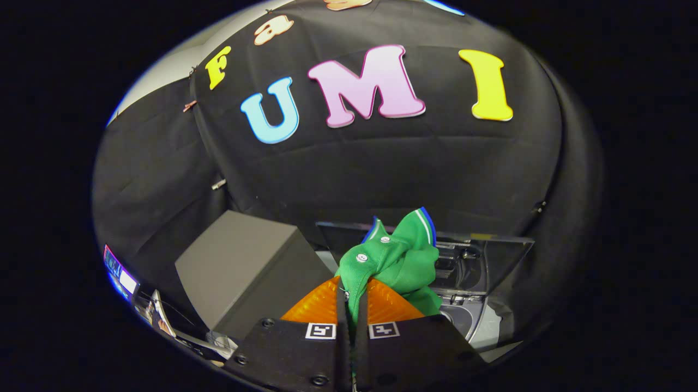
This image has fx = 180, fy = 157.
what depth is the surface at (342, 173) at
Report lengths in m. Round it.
~0.78 m
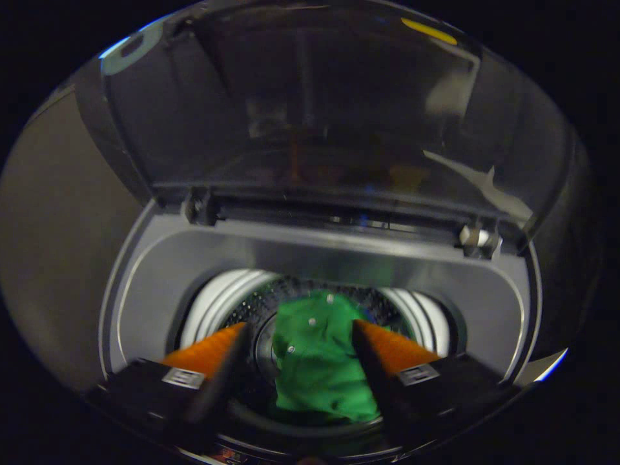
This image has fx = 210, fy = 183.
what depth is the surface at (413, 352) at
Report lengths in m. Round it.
~0.09 m
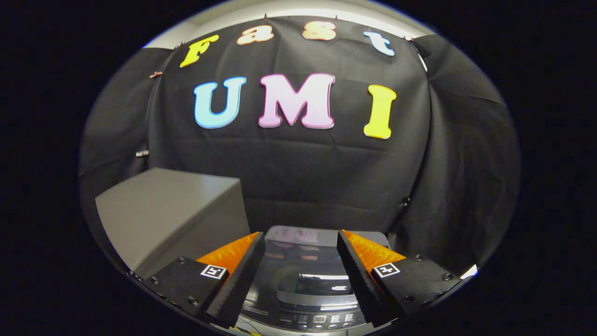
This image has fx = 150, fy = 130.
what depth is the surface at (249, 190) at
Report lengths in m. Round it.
~0.75 m
